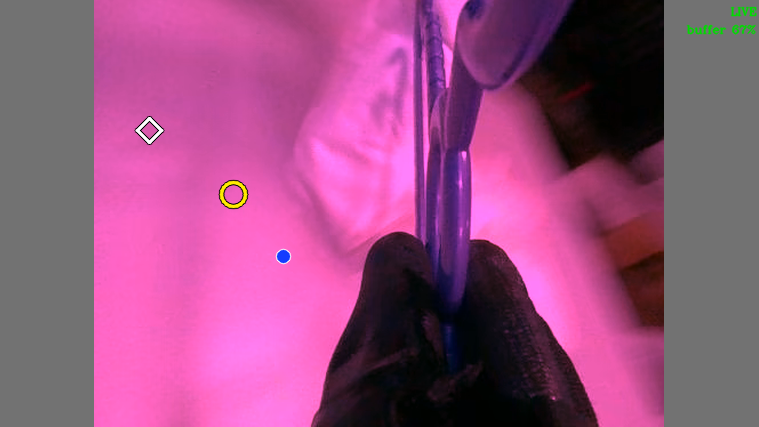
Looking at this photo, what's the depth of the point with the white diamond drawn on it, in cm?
23.4 centimetres.
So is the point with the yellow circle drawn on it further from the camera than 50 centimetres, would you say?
Nope.
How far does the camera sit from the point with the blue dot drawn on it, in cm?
24.0 centimetres.
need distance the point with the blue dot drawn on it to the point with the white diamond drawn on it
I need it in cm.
8.9 centimetres.
